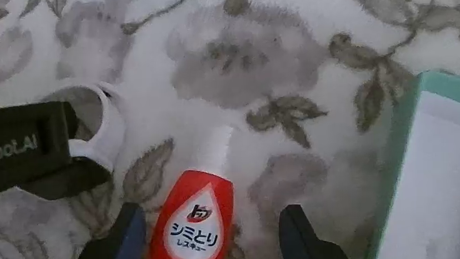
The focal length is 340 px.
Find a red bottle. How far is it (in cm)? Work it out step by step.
Pixel: (191, 232)
Opposite edges: (163, 205), (231, 228)
Size in the image = √((231 − 163)² + (228 − 205)²) = 72 px
Physical size ≈ 2.6 cm
Distance = focal length × physical size ÷ size in the image = 340 × 2.6 ÷ 72 = 12.3 cm
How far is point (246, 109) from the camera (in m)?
0.151
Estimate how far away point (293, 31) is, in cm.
16.0
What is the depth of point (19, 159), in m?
0.076
